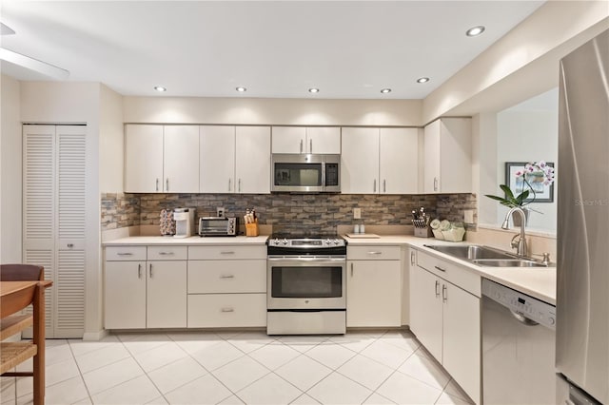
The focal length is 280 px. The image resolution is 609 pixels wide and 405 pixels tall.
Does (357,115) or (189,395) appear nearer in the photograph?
(189,395)

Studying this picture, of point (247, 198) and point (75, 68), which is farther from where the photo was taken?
point (247, 198)

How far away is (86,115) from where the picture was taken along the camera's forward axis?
2662mm

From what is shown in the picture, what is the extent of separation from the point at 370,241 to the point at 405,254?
381 millimetres

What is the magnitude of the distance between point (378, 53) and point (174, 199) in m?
2.74

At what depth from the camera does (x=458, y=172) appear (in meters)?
2.82

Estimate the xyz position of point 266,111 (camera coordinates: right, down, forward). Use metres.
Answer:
(-0.42, -1.02, 3.09)

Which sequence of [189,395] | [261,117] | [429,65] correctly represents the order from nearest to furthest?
[189,395]
[429,65]
[261,117]

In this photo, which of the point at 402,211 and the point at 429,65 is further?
the point at 402,211

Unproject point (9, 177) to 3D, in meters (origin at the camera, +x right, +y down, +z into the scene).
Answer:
(-2.70, -0.23, 2.52)

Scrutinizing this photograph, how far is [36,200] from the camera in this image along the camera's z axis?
8.66ft

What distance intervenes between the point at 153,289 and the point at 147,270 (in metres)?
0.20

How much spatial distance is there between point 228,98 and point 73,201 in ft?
6.08

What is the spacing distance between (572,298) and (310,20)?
189 centimetres

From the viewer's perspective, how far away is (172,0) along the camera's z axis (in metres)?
1.58

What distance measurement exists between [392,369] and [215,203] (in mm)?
2542

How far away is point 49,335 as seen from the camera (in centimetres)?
265

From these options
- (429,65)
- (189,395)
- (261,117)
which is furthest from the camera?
(261,117)

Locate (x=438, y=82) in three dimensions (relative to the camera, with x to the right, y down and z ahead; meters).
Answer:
(1.29, -1.16, 2.66)

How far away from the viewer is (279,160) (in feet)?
10.1

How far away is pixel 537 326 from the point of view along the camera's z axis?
1335 mm

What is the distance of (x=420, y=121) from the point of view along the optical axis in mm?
3152

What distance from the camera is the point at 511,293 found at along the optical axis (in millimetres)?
1434
